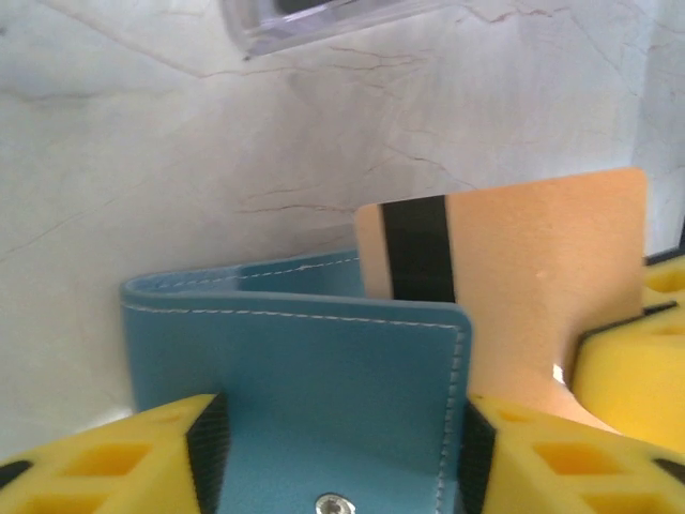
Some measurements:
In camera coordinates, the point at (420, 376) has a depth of 78 mm.
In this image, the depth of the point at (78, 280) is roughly 87 mm.
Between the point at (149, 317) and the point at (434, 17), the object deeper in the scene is the point at (434, 17).
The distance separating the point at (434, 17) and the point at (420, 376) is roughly 109 mm.
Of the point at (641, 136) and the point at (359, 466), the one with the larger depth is the point at (641, 136).
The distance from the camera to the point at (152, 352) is 91 mm.
